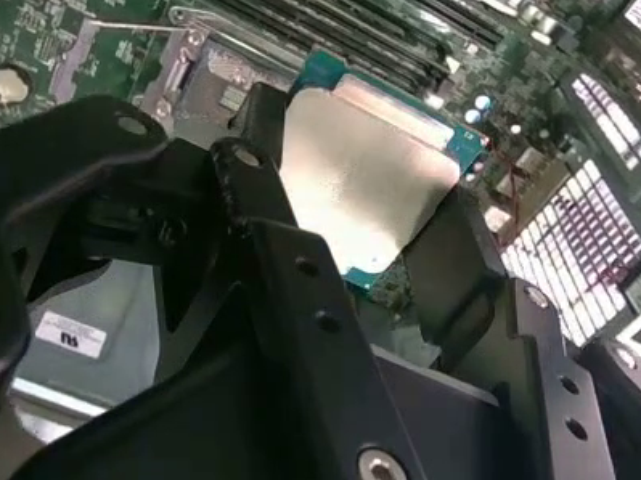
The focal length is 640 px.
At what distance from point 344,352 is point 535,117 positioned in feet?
0.99

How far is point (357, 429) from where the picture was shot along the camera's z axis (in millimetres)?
66

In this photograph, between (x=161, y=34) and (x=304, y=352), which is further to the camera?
(x=161, y=34)

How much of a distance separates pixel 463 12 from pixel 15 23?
0.23 m

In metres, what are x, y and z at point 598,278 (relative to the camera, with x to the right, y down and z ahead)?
(0.120, 0.016, 0.276)

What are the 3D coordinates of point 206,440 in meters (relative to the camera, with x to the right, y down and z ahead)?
(-0.012, 0.021, 0.068)

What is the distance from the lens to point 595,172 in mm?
308

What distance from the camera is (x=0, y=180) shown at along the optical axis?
0.08m

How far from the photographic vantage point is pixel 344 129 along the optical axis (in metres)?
0.14

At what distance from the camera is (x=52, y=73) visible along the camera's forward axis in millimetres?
336

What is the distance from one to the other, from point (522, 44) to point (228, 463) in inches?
11.91

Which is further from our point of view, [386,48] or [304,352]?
[386,48]

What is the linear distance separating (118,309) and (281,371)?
0.27 meters

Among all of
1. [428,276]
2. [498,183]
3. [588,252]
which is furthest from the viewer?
[498,183]

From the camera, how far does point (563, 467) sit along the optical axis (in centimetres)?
7.8

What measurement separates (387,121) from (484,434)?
0.236 ft

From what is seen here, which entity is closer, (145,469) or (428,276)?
(145,469)

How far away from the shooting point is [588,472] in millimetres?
80

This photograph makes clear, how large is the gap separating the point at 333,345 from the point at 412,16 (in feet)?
0.89

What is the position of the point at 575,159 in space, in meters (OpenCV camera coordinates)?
(0.132, -0.042, 0.326)

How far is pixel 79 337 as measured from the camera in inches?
11.80

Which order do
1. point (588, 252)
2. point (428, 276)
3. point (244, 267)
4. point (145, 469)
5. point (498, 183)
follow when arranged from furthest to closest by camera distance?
point (498, 183)
point (588, 252)
point (428, 276)
point (244, 267)
point (145, 469)

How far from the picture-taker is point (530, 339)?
103 mm
